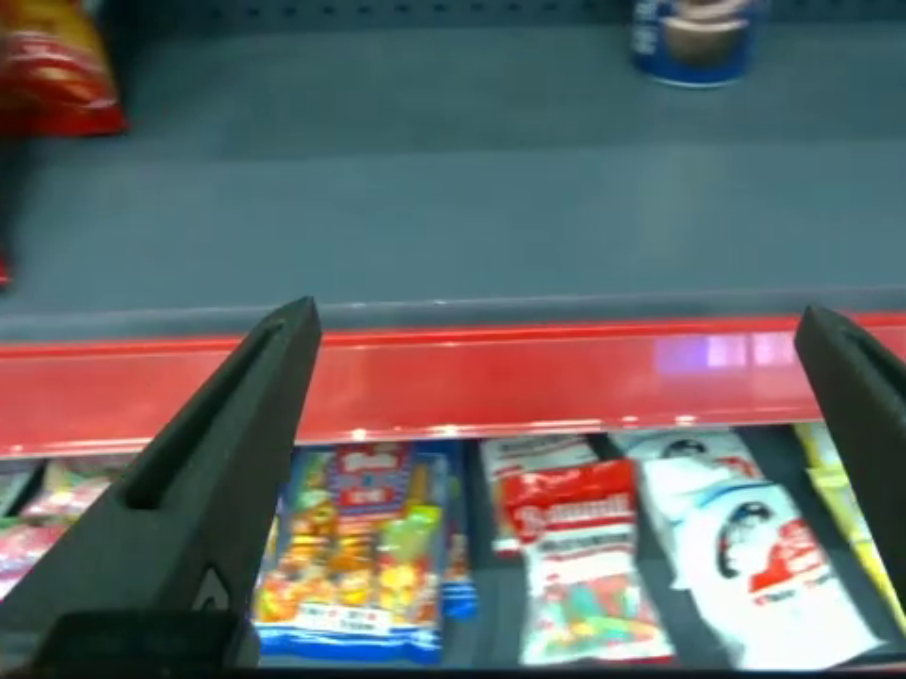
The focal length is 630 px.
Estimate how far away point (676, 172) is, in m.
0.281
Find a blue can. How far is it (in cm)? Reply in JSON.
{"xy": [691, 40], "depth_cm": 33.1}
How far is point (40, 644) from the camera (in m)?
0.062
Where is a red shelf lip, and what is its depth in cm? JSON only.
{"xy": [489, 380], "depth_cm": 21.1}
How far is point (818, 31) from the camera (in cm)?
41.2
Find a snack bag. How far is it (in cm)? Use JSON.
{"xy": [569, 506], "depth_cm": 56.7}
